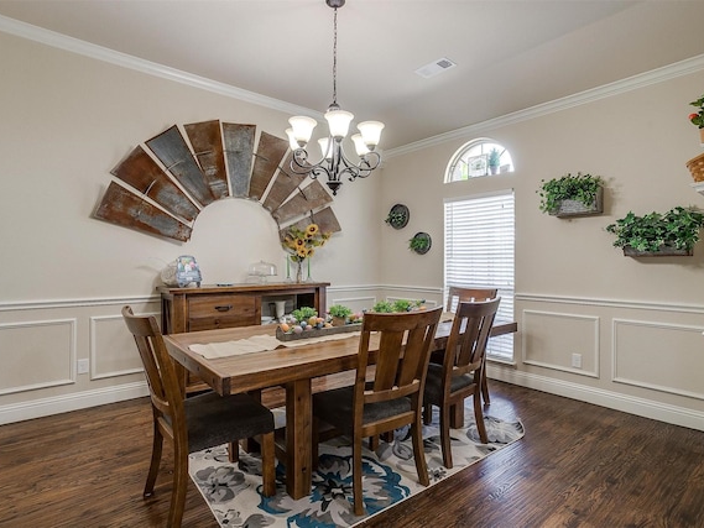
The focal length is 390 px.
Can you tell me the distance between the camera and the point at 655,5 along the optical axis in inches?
100

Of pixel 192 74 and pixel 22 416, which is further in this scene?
pixel 192 74

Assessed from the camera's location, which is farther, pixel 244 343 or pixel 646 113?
pixel 646 113

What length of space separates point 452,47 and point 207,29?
6.32 feet

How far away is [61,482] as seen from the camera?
2187 mm

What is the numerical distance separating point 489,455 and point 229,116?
150 inches

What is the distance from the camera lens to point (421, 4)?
8.63 ft

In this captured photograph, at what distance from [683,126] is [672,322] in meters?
1.51

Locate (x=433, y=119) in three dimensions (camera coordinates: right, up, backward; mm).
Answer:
(932, 1649, -4397)

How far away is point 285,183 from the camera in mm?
4328

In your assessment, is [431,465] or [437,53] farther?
[437,53]

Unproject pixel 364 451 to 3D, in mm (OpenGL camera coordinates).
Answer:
(82, -1222, -2517)

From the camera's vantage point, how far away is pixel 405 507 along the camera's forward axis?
195 cm

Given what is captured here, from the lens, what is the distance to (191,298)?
3318mm

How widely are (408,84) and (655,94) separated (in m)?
2.06

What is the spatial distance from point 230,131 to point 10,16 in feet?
5.69

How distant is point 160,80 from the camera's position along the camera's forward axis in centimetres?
361

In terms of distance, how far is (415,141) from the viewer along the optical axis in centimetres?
496

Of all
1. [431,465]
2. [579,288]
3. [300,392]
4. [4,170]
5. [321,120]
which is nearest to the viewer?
[300,392]

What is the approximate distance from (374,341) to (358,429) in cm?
48

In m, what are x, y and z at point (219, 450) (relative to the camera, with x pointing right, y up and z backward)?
(-0.86, -1.22, -2.54)

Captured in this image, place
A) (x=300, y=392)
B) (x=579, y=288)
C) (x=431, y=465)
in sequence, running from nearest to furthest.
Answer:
(x=300, y=392), (x=431, y=465), (x=579, y=288)

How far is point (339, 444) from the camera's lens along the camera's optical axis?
2.60 m
